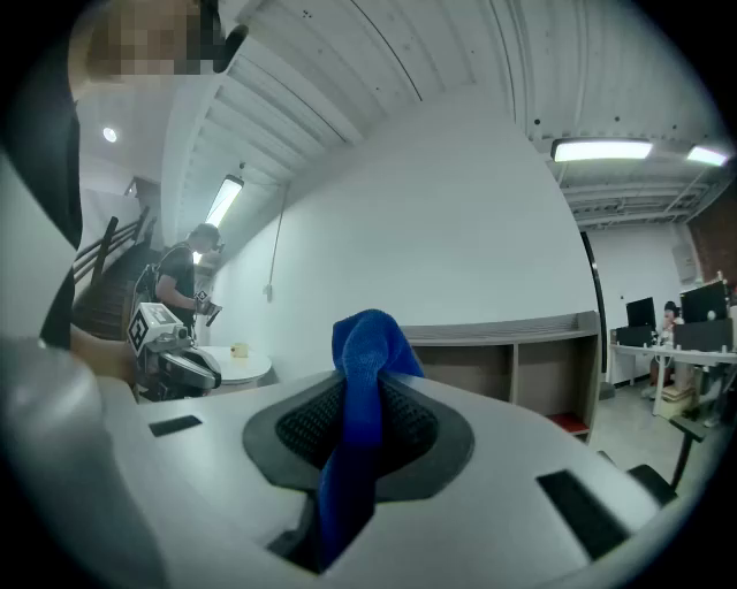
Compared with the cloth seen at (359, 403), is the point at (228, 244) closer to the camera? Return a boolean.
false
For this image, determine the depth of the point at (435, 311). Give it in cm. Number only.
64.7
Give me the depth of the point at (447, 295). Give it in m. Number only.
0.633
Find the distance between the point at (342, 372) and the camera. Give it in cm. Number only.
9.9
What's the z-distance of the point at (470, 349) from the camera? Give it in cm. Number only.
54.7
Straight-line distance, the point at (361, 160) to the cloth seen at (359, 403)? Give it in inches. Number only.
56.1
